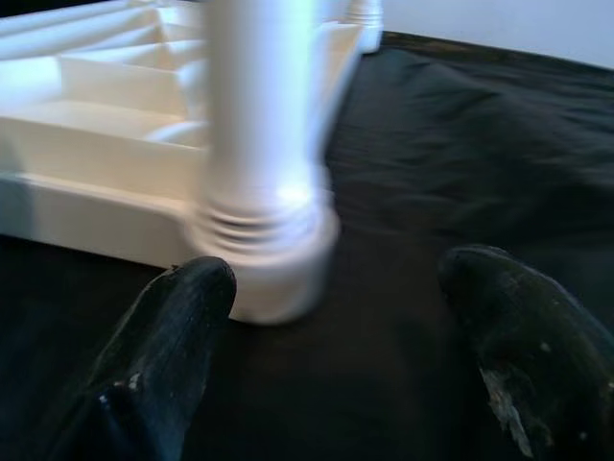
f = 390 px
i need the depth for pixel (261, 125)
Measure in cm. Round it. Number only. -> 11
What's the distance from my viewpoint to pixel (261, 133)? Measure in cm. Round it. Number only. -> 12
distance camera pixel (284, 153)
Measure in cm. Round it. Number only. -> 12
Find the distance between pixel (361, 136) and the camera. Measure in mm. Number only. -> 323
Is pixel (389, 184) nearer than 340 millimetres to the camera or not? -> Yes.
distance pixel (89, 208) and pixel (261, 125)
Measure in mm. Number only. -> 100
